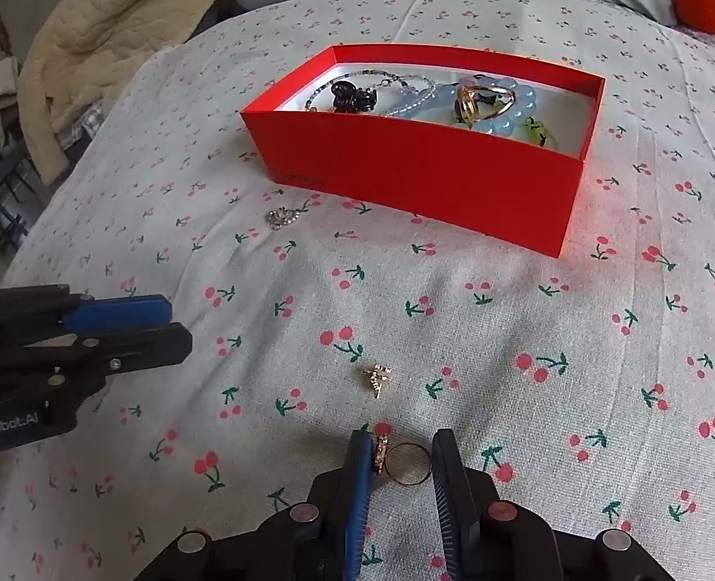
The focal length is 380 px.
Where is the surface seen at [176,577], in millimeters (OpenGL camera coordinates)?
(-37, -52, -50)

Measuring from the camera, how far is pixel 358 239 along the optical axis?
0.178 metres

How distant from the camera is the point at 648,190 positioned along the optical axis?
0.529ft

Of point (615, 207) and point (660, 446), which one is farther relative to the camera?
point (615, 207)

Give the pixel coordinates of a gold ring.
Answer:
(405, 462)

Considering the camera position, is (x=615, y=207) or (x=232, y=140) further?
(x=232, y=140)

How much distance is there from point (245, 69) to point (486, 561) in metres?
0.478

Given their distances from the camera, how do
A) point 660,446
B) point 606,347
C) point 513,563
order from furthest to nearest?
point 606,347 → point 660,446 → point 513,563

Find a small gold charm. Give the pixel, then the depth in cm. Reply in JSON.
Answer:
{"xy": [377, 379], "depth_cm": 13.7}

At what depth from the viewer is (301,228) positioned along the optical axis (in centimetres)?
19.7

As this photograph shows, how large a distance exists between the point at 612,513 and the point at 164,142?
0.430m

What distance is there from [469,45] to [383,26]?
11.3 cm

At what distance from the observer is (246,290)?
0.180 m

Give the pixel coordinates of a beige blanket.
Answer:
(116, 20)

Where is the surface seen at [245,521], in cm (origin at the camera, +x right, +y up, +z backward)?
(-4.3, -7.9, -11.1)

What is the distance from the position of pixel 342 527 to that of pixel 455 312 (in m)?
0.096

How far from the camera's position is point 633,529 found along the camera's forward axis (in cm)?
7.8

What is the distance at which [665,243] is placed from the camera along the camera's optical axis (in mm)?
138

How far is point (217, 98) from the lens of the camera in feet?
1.131

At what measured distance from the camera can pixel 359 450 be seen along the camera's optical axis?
9.9cm
